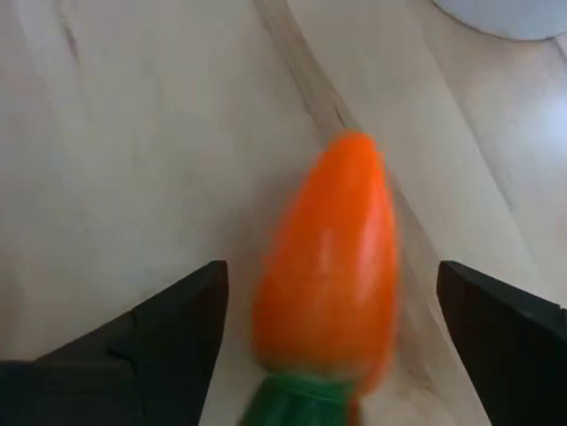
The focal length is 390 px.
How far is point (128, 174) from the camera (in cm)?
12.4
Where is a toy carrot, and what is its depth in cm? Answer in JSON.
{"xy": [331, 284], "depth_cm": 9.5}
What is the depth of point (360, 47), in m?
0.14
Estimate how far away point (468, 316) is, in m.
0.09
